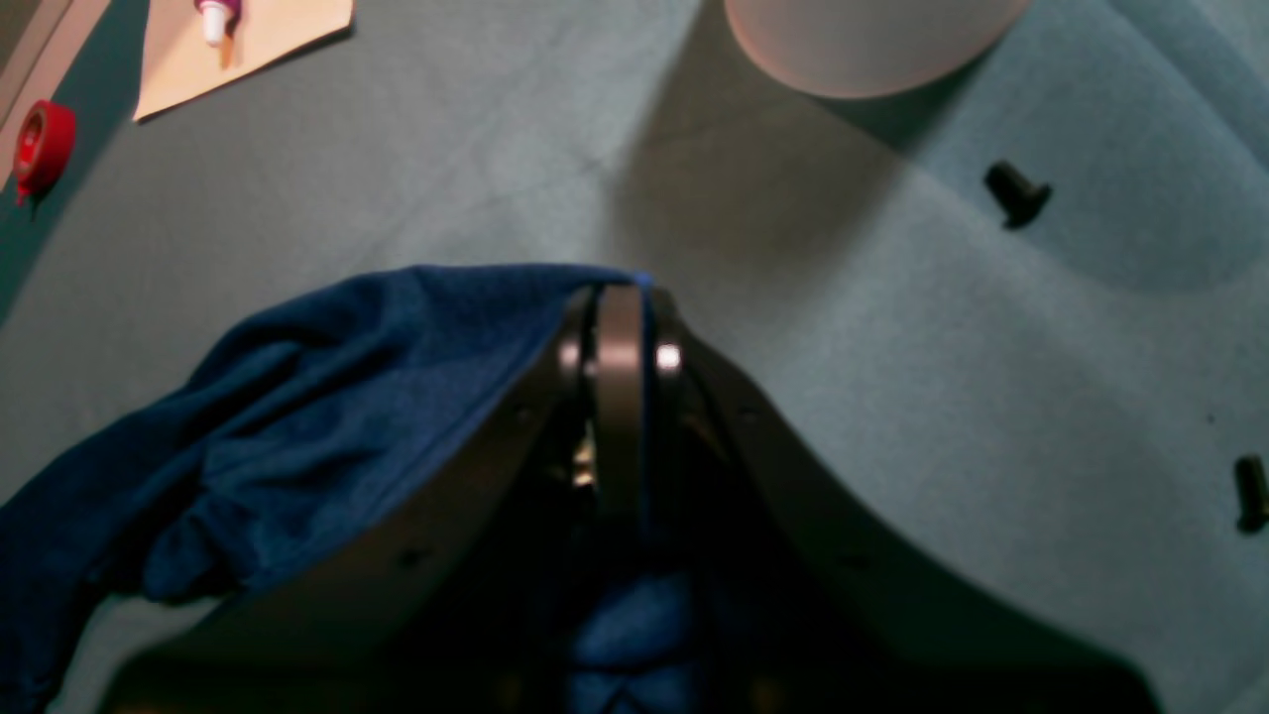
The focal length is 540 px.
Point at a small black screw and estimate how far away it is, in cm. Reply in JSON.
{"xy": [1019, 196], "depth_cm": 13.6}
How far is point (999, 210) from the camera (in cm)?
13.7
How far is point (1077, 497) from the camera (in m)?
0.125
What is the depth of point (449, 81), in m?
0.194
